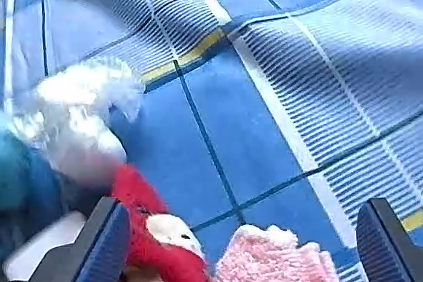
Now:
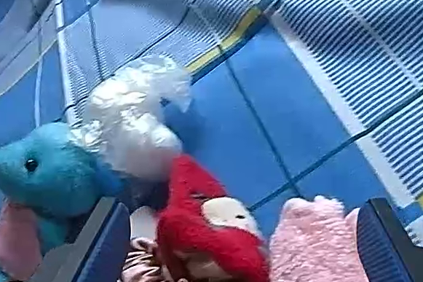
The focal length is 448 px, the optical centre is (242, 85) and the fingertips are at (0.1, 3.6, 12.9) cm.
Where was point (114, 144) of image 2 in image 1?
[57, 142]
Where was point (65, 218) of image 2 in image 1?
out of view
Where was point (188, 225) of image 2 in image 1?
[137, 238]
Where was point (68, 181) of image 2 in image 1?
[0, 173]
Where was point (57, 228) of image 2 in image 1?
out of view
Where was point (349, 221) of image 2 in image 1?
[304, 254]
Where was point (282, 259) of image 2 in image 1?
out of view
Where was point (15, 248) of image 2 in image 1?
out of view
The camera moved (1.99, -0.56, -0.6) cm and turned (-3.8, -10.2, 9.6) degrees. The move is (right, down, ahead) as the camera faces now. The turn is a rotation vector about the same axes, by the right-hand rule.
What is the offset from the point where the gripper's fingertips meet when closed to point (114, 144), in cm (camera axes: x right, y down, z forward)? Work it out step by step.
In image 1: (57, 142)
Lens distortion: too large to triangulate
Depth by eye ≈ 24.2 cm
Right of the camera ≈ -7.2 cm
Down from the camera ≈ 3.3 cm
Offset = (right, down, depth) - fingertips = (-7.2, 3.3, 24.2) - (0.1, 3.6, 12.9) = (-7.3, -0.3, 11.3) cm
If I closed now, would that point be between the fingertips? no
